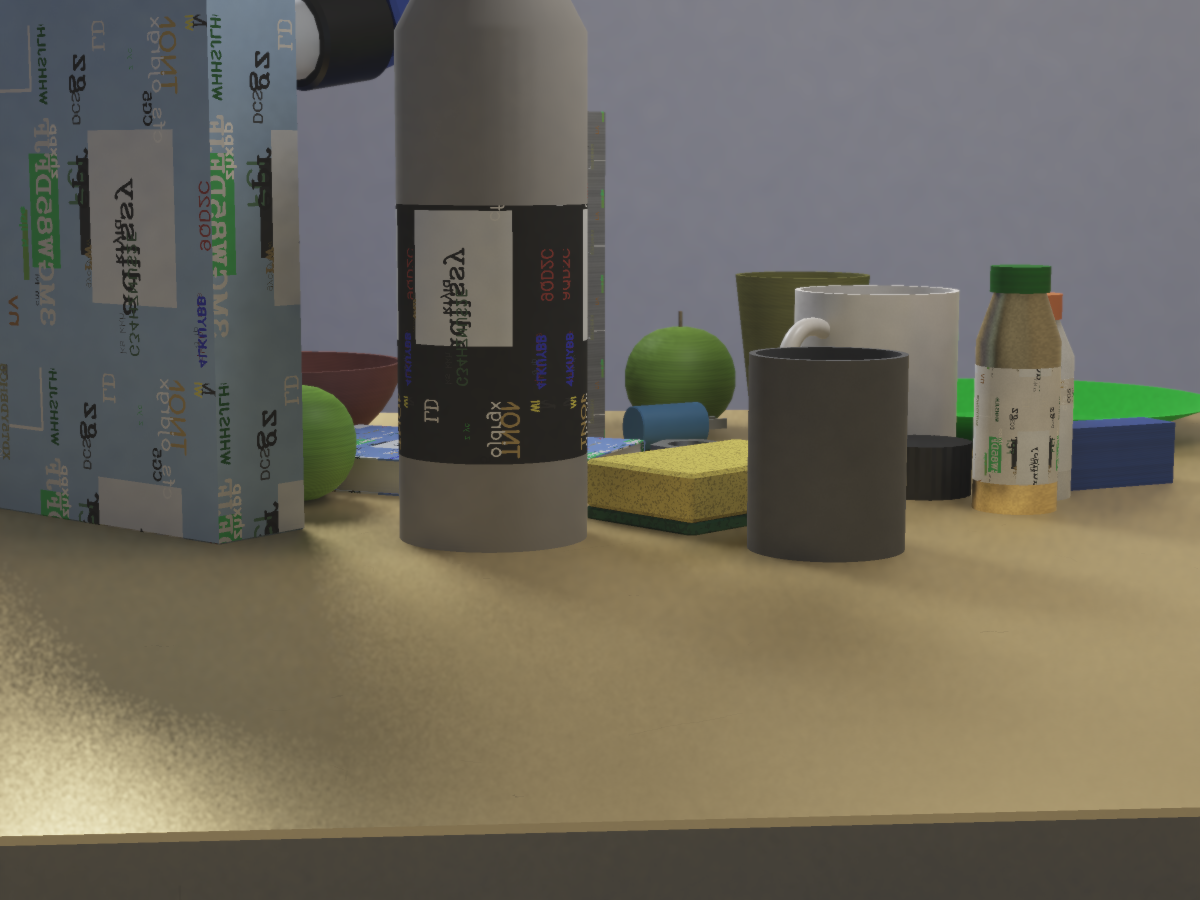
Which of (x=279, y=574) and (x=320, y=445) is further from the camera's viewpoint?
(x=320, y=445)

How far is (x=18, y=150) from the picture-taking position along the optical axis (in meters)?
1.020

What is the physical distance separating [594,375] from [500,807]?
766mm

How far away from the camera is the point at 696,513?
98.5 centimetres

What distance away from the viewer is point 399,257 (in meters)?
0.953

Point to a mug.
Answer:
(827, 453)

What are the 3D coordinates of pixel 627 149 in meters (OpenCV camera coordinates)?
(0.050, -0.544, 3.799)

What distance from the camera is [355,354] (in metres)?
1.358

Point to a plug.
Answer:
(669, 422)

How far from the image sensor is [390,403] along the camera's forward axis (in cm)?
403.0

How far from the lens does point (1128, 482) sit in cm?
113.9

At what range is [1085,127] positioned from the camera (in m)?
3.514

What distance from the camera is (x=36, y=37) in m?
1.003

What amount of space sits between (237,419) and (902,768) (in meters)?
0.450

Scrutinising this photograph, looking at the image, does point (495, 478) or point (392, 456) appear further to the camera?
point (392, 456)

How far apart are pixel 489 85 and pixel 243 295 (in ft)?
0.497

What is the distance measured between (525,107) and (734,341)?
2.869 meters

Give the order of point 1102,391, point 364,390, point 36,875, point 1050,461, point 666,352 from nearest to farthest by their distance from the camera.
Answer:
point 36,875, point 1050,461, point 364,390, point 666,352, point 1102,391

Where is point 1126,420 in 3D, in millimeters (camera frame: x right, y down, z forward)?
(290, -16, 1155)
